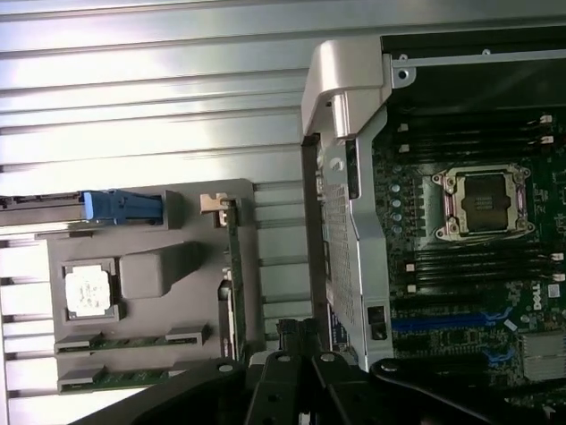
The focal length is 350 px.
<question>Compared to point (146, 263), how much farther from the lens is point (433, 16)? A rough figure will do.</question>
<answer>about 148 mm</answer>
<question>Compared to point (375, 378), how much farther from the lens is point (419, 18)? A rough figure will do.</question>
<answer>about 277 mm</answer>
<question>Compared to point (553, 96), how much farther from the lens is point (155, 40)? A rough figure will do.</question>
<answer>about 50 mm</answer>
<question>What is the distance between the camera and the motherboard at (460, 293)? A rough figure will do.</question>
<answer>about 355 mm</answer>
<question>Depth of point (240, 267) from the viewer? A rough figure will do.</question>
<answer>about 334 mm</answer>
<question>If you measured straight from the motherboard at (460, 293) to point (433, 16) with a ruler, what would you get? A rough figure will do.</question>
<answer>about 291 mm</answer>
